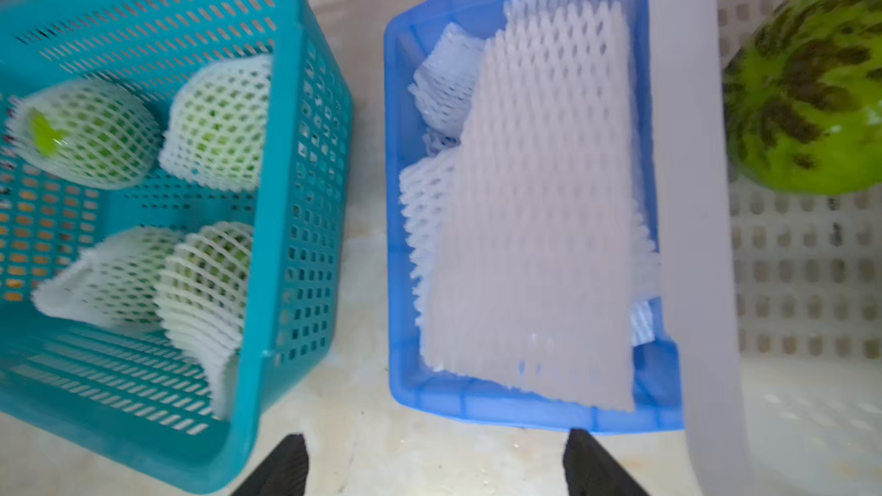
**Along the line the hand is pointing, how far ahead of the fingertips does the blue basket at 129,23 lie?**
22.5 cm

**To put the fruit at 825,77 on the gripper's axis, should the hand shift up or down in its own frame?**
up

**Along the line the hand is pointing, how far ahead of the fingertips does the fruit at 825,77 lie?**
6.9 cm

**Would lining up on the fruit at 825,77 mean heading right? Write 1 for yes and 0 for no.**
1

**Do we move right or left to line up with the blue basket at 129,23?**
left

